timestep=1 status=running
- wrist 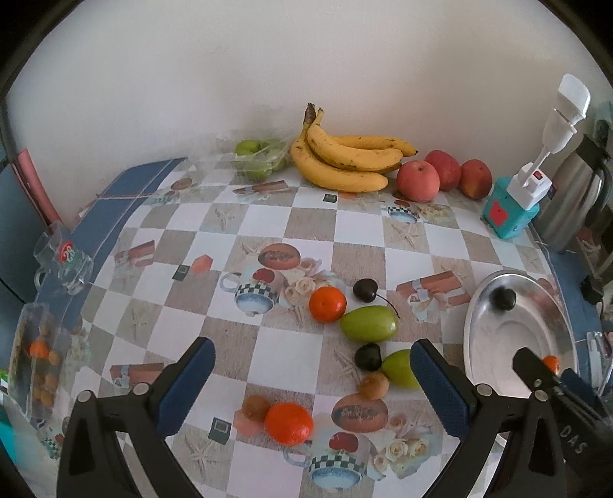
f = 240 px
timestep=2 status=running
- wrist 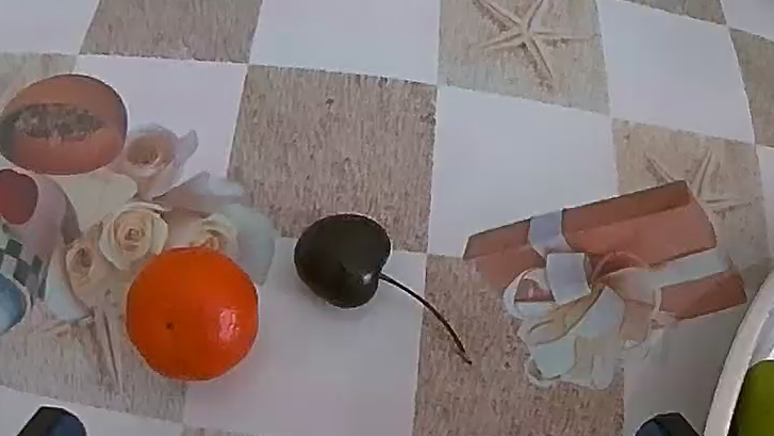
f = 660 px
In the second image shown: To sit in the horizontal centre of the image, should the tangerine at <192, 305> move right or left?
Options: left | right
right
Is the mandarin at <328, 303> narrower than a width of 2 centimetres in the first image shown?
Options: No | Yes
No
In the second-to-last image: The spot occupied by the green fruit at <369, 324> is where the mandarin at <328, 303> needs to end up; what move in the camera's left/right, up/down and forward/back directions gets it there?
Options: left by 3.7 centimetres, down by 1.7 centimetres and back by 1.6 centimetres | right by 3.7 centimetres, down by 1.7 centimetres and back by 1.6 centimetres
right by 3.7 centimetres, down by 1.7 centimetres and back by 1.6 centimetres
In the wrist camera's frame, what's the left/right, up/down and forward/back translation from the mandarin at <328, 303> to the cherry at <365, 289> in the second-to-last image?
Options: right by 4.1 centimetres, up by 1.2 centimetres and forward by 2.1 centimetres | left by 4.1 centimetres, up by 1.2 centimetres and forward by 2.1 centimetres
right by 4.1 centimetres, up by 1.2 centimetres and forward by 2.1 centimetres
